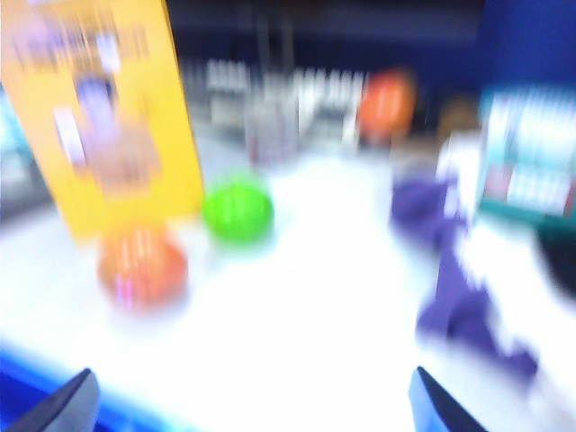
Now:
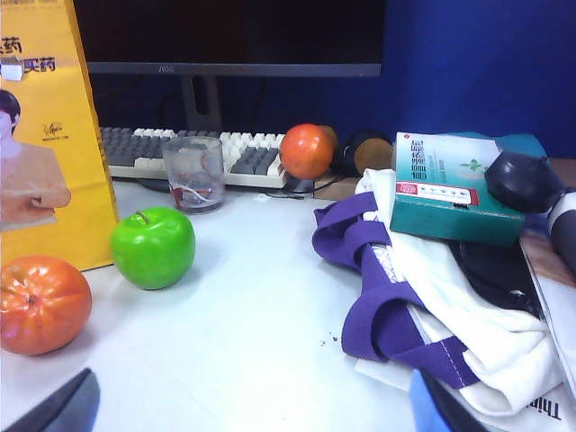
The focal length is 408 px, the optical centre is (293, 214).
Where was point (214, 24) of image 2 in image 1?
out of view
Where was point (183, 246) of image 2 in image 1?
[263, 219]
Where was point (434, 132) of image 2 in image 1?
[528, 87]
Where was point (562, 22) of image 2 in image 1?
out of view
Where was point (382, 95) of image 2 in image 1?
[475, 43]
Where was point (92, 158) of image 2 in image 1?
[181, 132]
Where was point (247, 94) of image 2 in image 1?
[324, 37]
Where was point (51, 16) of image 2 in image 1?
out of view
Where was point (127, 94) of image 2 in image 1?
[199, 32]
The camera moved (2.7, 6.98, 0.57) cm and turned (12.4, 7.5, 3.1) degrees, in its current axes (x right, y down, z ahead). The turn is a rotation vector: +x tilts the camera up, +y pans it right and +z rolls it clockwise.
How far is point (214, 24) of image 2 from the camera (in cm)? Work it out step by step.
Same point in image 1: out of view, so can't triangulate
Depth ~ 55.7 cm
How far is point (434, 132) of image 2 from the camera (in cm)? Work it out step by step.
Same point in image 1: (528, 87)
Lens distortion: small
With the camera's turn undone = (528, 87) rotated by (-12.4, -7.5, -3.1) degrees = (449, 174)
Shift in y = 174 - 132 = 42 px
Pixels from centre = 174 - 214 = -40 px
Depth = (focal length * move down - pixels from centre * move ahead) / shift = (408 * 6.98 - (-40) * 0.57) / 42 = (2847.84 - (-22.8)) / 42 = 2870.64 / 42 = 68.3 cm
